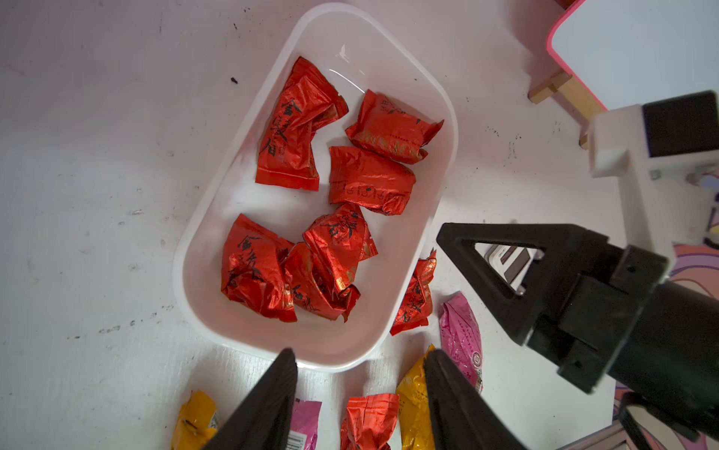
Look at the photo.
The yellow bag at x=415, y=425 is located 23.2 cm from the end effector's fingertips.
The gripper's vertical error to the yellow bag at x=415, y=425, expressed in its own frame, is 20.9 cm down.
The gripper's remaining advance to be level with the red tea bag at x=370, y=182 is 15.8 cm.
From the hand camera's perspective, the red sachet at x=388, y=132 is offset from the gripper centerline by 5.3 cm up.
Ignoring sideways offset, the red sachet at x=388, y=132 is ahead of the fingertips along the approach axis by 17.5 cm.
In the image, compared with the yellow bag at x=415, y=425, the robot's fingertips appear higher.
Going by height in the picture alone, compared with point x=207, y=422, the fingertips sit higher.
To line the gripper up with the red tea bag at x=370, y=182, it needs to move 1.0 cm right.
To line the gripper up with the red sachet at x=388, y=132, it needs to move 2.6 cm right.
